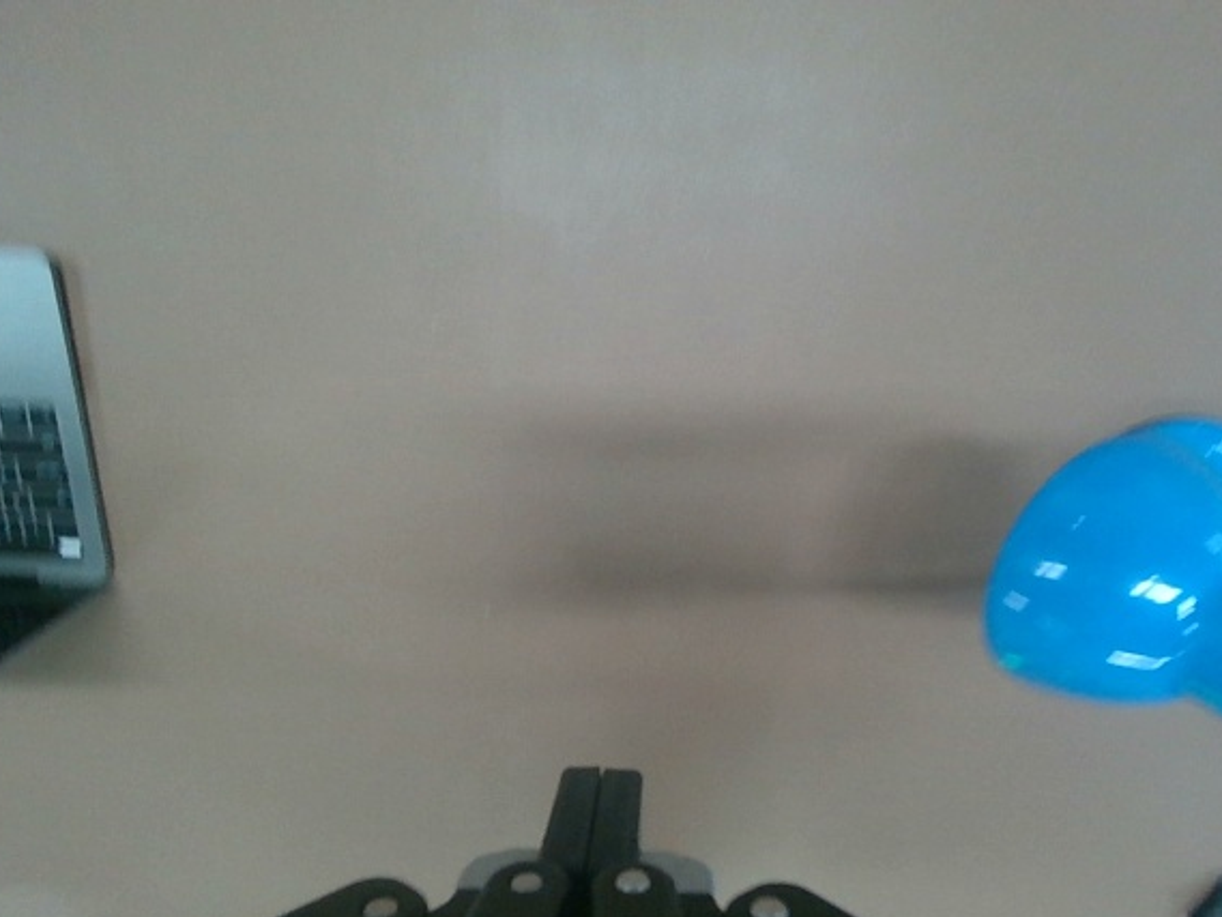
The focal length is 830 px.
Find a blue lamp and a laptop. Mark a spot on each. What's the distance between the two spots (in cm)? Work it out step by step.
Blue lamp: at (1139, 585), depth ≈ 29.6 cm
Laptop: at (37, 525), depth ≈ 54.0 cm
Difference in the image plane ≈ 58.1 cm
Depth difference = 54.0 - 29.6 = 24.4 cm
Distance = sqrt(difference in the image plane^2 + depth difference^2) = sqrt(58.1^2 + 24.4^2) = 63.0 cm
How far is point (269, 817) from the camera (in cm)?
61.6
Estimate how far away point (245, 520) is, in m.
0.547
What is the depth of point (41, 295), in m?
0.494
